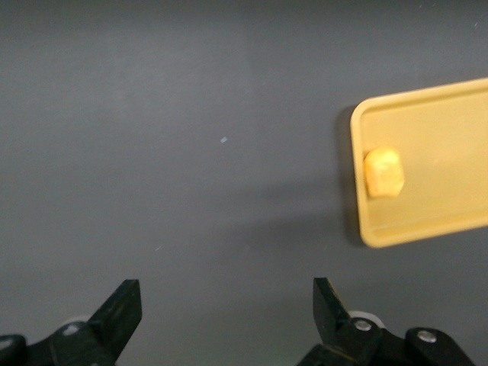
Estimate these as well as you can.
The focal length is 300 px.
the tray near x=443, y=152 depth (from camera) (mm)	525
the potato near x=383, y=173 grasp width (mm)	60
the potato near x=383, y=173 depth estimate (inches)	18.9
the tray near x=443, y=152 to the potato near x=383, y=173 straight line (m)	0.141
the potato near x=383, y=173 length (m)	0.084
